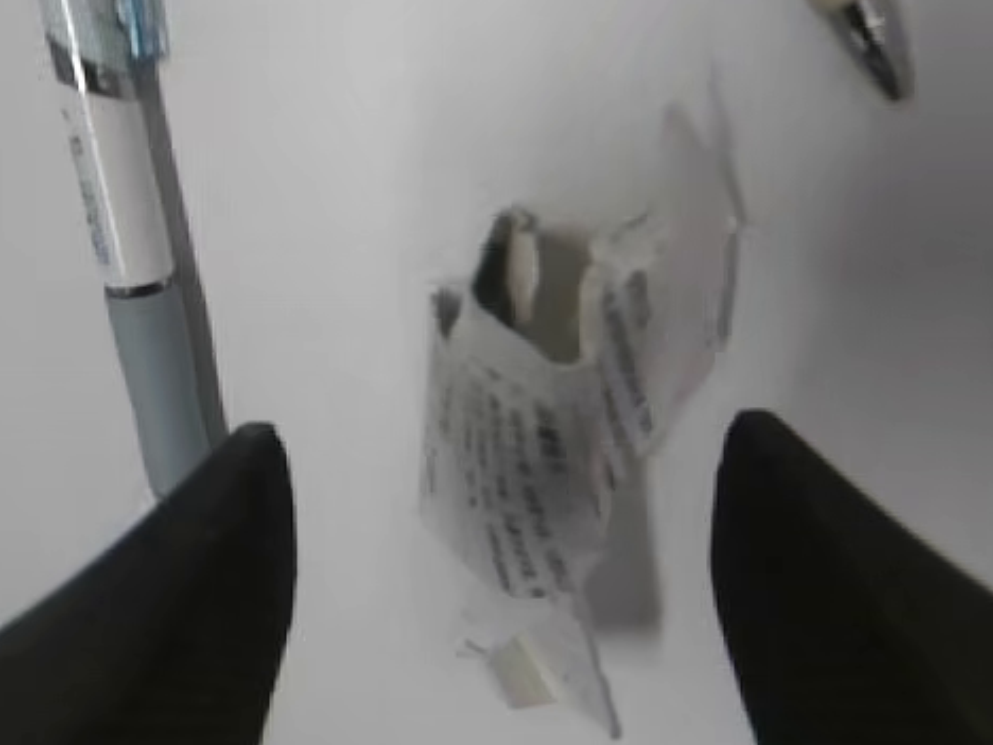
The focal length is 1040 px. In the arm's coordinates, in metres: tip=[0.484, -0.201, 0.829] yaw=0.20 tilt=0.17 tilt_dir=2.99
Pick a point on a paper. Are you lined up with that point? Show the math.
Paper: at (556, 429)
Going straight down, the gripper lands at: (517, 448)
Gap right in the picture: about 0.005 m
Gap up in the picture: about 0.006 m
Picture right, in the arm's axes = (cos(yaw), sin(yaw)) = (cos(0.20), sin(0.20)) = (0.980, 0.199)
Picture up, in the arm's axes = (-sin(yaw), cos(yaw)) = (-0.199, 0.980)
Move = gap right * picture right + gap up * picture up = 0.005 * (0.980, 0.199) + 0.006 * (-0.199, 0.980) = (0.004, 0.007) m
Goal = tip + move = (0.484, -0.201) + (0.004, 0.007) = (0.488, -0.194) m
Distance to move = sqrt(0.004^2 + 0.007^2) = 0.008 m
Lined up (within 0.02 m)? 0.008 < 0.02, so yes
